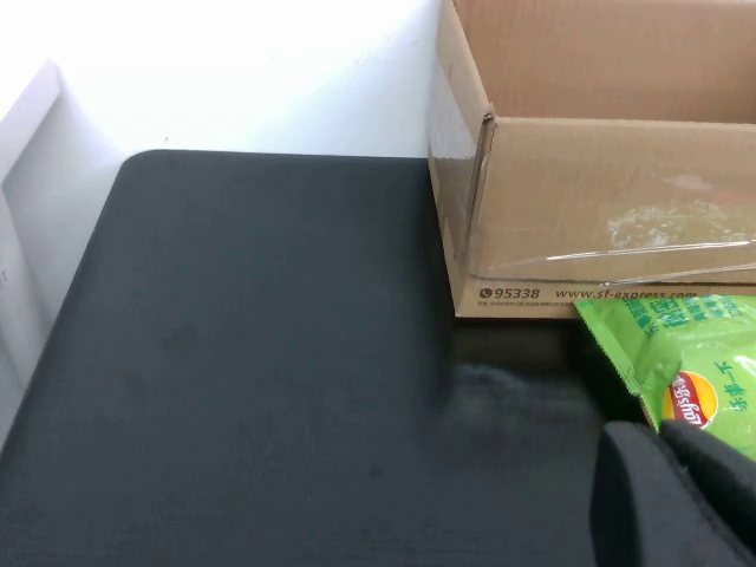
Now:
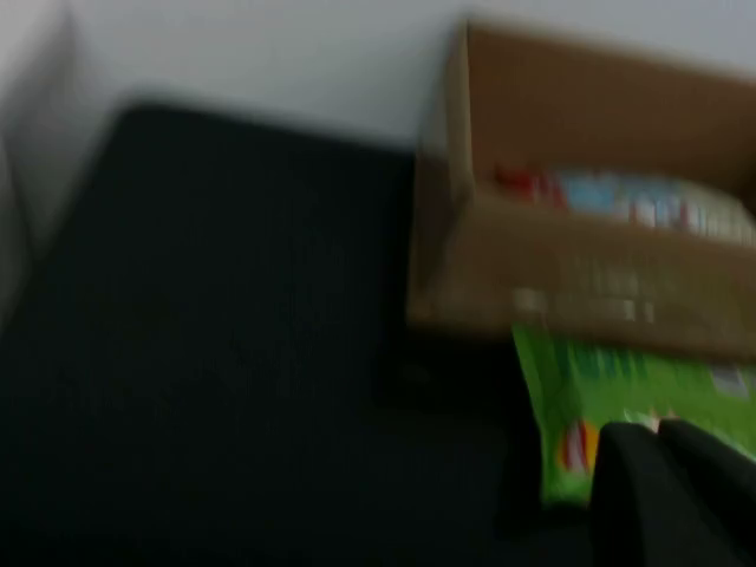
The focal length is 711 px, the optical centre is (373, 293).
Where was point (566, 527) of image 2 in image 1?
hidden
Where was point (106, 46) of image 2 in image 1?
[101, 121]
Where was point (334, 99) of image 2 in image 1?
[336, 131]
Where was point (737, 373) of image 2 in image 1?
out of view
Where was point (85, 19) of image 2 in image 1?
[76, 96]
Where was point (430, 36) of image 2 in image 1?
[420, 40]
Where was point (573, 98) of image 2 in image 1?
[580, 72]
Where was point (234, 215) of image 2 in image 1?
[252, 249]
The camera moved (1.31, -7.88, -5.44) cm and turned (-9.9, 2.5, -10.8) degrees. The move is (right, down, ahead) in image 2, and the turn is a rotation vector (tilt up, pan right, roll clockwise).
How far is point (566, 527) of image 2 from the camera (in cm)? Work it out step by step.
In image 1: hidden, so can't triangulate
Depth by eye: about 44.9 cm
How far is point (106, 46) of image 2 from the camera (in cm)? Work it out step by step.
In image 1: (101, 121)
Lens distortion: small
Corrected for the turn = (101, 121) rotated by (9.9, -2.5, 10.8) degrees = (98, -77)
Disparity in y = -77 - 46 = -123 px
Pixels from centre = -77 - 293 = -370 px
Depth = (focal length * move down - pixels from centre * move ahead) / disparity = (711 * (-7.88) - (-370) * (-5.44)) / (-123) = (-5602.68 - 2012.8) / (-123) = -7615.48 / (-123) = 61.9 cm
